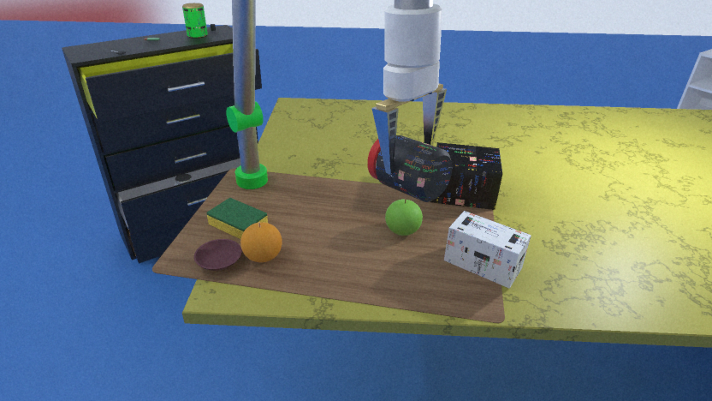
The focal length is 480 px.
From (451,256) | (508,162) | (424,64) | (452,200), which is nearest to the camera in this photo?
(424,64)

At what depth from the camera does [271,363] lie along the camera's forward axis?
5.062 feet

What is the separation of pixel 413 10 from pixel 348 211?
0.576 meters

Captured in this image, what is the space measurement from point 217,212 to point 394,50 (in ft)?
1.878

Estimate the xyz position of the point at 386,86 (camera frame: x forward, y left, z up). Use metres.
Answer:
(0.556, -0.035, 0.132)

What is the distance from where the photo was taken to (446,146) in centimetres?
109.6

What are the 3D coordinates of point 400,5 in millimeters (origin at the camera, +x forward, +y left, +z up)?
(517, -48, 210)

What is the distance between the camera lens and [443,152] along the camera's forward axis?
0.594m

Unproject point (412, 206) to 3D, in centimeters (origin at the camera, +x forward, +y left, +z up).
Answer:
(93.9, -11.1, -1.1)

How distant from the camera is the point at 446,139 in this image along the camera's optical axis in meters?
1.335

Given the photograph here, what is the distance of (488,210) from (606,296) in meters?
0.293

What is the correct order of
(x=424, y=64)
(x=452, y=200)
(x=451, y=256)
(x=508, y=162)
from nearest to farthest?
(x=424, y=64) < (x=451, y=256) < (x=452, y=200) < (x=508, y=162)

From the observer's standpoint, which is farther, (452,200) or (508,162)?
(508,162)

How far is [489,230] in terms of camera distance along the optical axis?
2.809ft

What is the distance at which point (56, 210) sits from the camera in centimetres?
221.8

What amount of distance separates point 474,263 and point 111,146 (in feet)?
4.507

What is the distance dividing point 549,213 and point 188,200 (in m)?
1.353

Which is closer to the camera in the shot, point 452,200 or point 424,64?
point 424,64

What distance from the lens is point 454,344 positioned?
5.329 feet

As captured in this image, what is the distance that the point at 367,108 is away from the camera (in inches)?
59.25

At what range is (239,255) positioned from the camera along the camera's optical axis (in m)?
0.874

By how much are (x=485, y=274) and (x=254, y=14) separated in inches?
24.79
